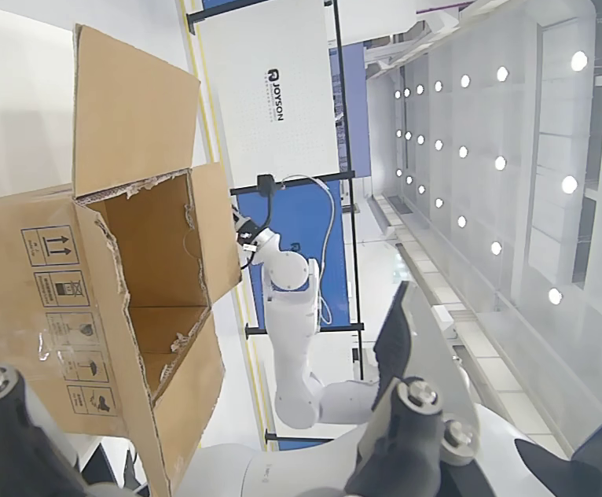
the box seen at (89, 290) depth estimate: 11.0 in.
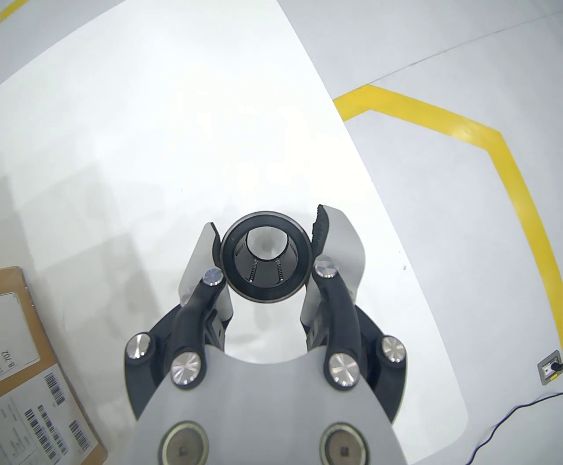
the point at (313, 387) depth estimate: 2.2 in.
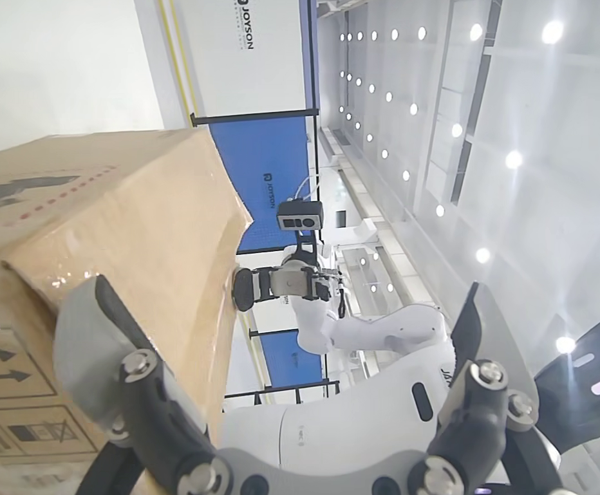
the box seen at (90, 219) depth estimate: 5.4 in.
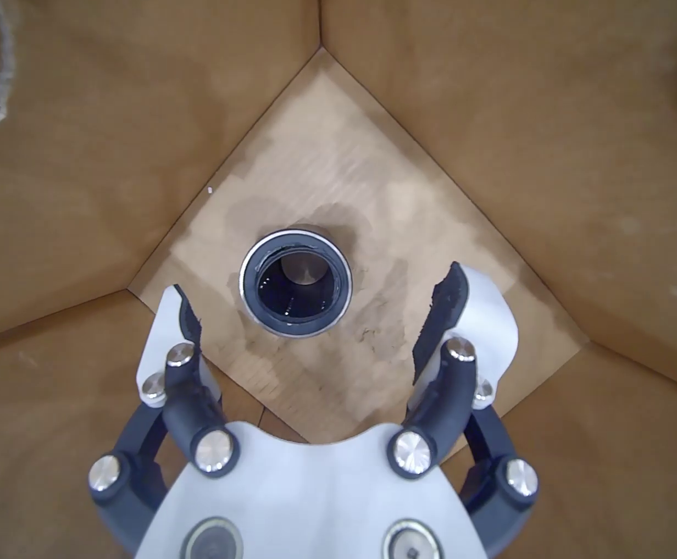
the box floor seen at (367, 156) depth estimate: 6.6 in.
